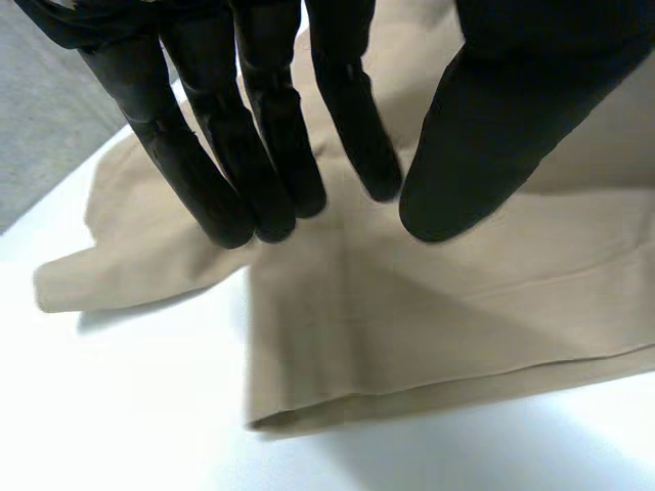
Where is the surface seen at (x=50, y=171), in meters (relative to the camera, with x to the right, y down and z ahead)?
(-0.438, -0.122, 0.628)

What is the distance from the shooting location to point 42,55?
584mm

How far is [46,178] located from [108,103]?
6.12 inches

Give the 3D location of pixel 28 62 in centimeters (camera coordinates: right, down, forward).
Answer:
(-43.4, -27.0, 57.6)

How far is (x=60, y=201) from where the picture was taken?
0.587 metres

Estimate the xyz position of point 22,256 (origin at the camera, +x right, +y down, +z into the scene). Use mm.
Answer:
(-399, 10, 518)

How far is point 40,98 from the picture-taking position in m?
0.597

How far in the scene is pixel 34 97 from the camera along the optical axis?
59.1cm

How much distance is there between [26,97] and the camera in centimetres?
58.5

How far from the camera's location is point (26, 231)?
0.569m

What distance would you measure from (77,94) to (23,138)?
4.09 inches

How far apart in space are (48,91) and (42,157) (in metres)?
0.099

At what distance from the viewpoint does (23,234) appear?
56.7 cm

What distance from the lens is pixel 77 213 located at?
0.535 meters

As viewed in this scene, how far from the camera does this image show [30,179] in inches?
24.16
